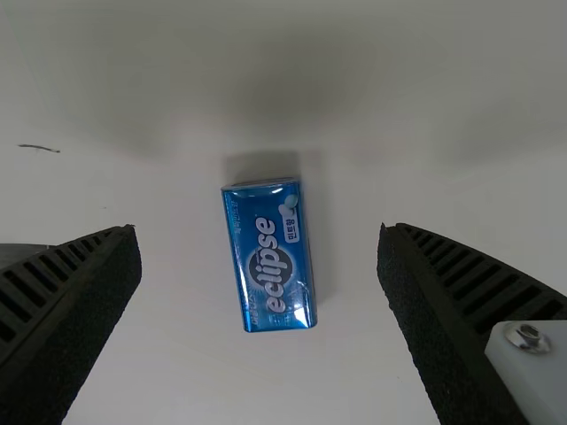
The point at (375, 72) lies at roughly 17 centimeters from the camera.
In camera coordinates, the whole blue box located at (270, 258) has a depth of 17 centimeters.
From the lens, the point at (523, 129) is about 17 centimeters away.
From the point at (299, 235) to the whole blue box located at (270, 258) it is 2 centimeters.
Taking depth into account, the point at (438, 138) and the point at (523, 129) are 4 centimeters apart.
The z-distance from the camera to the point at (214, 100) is 18 centimeters.
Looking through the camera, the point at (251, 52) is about 17 centimeters away.
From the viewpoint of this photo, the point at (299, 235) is 17 centimeters away.
